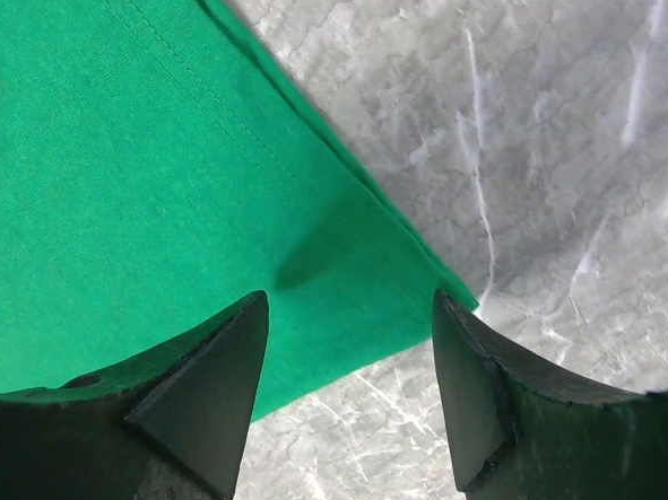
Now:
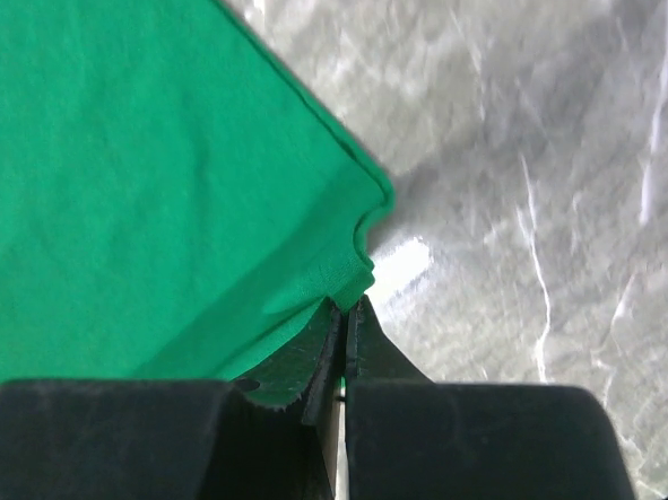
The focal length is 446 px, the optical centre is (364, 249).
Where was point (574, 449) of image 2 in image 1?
on the gripper
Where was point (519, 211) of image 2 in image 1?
[460, 119]
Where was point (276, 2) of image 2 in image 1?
out of view
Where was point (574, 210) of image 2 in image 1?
[536, 120]
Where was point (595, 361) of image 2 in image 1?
[546, 330]
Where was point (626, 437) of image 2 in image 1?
hidden
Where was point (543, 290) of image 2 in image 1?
[486, 234]
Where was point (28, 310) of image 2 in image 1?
out of view
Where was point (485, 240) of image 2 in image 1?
[412, 159]
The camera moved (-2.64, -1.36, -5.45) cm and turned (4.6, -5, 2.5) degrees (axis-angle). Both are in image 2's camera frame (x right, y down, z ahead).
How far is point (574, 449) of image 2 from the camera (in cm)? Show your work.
Match in image 1: it moves with the camera, so can't triangulate
Depth ≈ 3.1 cm
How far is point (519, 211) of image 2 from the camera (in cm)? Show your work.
Match in image 1: (460, 119)
Lens distortion: small
Without the rotation = (460, 119) rotated by (-4.6, 5, -2.5) degrees = (494, 150)
Parallax in y = 150 − 211 = -61 px
Pixels from centre = 150 − 249 = -99 px
Depth = (focal length × move down − pixels from centre × move ahead) / parallax = (446 × (-1.36) − (-99) × (-5.45)) / (-61) = (-606.56 − 539.55) / (-61) = -1146.11 / (-61) = 18.8 cm
